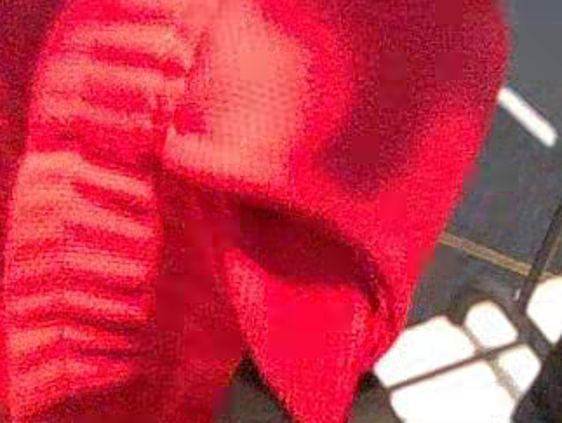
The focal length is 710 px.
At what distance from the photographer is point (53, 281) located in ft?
0.31

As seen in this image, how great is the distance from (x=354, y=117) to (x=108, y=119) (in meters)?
0.03

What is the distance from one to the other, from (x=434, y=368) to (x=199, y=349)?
2.875 feet

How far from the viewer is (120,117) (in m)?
0.09

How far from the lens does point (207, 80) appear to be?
8.9 centimetres

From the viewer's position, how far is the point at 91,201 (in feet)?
0.31

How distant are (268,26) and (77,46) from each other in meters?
0.03

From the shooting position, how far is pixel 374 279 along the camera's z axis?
8.6 cm

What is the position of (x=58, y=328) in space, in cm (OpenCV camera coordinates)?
(-3.0, 1.6, 9.4)

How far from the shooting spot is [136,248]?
0.09 metres

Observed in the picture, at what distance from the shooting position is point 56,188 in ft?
0.31

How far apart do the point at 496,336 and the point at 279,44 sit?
0.94 m

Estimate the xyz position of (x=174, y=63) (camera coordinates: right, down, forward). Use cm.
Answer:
(-1.3, -1.8, 9.1)

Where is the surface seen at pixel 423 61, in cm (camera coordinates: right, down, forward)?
(1.9, -2.0, 9.7)

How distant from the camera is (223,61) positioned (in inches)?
3.52

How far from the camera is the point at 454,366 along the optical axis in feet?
3.05
